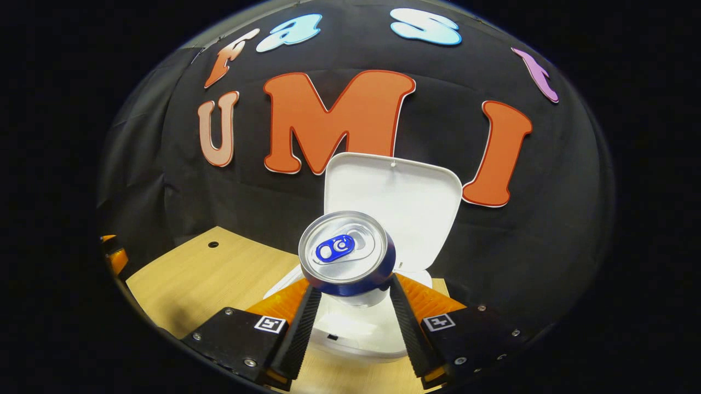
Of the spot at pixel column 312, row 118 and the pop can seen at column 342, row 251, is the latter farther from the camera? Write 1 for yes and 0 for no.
0
